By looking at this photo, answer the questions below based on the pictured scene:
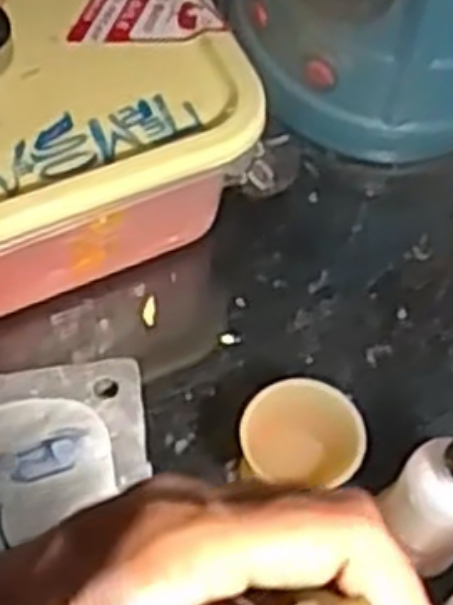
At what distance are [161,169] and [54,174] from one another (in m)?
0.045

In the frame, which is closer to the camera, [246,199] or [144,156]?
[144,156]

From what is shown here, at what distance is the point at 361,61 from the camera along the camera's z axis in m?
0.554

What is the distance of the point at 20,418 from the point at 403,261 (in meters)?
0.218

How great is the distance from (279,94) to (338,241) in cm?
8.1

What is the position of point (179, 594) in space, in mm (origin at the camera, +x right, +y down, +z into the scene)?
(-11, 66, 253)

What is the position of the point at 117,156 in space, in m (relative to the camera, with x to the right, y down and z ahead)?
(-0.047, -0.062, 0.487)

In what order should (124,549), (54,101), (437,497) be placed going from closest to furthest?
(124,549), (437,497), (54,101)

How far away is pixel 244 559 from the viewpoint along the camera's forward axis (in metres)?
0.258

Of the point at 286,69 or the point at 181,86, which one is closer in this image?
the point at 181,86

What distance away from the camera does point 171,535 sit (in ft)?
0.837

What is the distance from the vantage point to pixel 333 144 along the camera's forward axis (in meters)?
0.598

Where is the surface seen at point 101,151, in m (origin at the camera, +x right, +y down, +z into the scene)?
(-0.054, -0.064, 0.488)

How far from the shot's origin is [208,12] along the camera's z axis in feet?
1.692

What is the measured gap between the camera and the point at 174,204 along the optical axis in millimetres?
544

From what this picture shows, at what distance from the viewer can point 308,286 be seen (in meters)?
0.577

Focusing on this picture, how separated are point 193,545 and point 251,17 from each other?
0.394m

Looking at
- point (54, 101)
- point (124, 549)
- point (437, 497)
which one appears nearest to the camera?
point (124, 549)

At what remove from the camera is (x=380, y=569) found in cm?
26.3

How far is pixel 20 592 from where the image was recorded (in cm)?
26.5

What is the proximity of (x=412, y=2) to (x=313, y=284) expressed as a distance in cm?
14.3

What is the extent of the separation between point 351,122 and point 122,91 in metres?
0.135

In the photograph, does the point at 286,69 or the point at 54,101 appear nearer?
the point at 54,101
